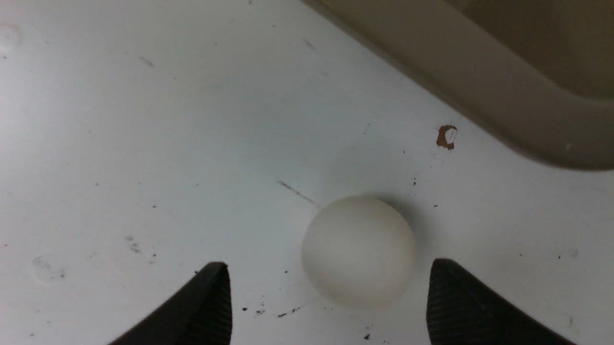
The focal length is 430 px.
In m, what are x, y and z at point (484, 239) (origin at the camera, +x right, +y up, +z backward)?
(0.071, -0.025, -0.185)

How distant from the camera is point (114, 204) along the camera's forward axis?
0.515ft

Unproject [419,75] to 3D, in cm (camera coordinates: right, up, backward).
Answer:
(1.9, 2.0, -8.2)

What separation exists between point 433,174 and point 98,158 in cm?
12.8

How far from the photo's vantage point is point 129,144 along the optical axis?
0.16 meters

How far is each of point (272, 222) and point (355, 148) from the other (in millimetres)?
44

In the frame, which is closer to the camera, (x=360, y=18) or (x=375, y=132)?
(x=360, y=18)

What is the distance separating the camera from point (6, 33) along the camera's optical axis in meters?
0.15

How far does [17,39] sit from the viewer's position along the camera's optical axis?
148 millimetres

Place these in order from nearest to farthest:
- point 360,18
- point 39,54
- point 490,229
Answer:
point 360,18, point 39,54, point 490,229

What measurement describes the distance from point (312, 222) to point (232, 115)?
0.05 metres

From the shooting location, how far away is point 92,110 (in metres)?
0.15

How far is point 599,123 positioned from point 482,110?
0.084 ft

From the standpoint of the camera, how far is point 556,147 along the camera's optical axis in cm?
8.6

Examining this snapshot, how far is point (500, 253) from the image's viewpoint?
0.19 metres

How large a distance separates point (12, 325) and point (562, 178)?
223 mm

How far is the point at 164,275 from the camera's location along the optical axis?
0.531 feet

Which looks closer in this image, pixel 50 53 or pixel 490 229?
pixel 50 53

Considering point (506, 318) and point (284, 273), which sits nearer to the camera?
point (506, 318)

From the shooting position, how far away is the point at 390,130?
17.4cm

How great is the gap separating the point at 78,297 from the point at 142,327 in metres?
0.09

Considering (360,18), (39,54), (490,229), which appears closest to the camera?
(360,18)

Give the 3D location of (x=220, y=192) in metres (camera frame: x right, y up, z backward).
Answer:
(-0.036, -0.004, -0.163)
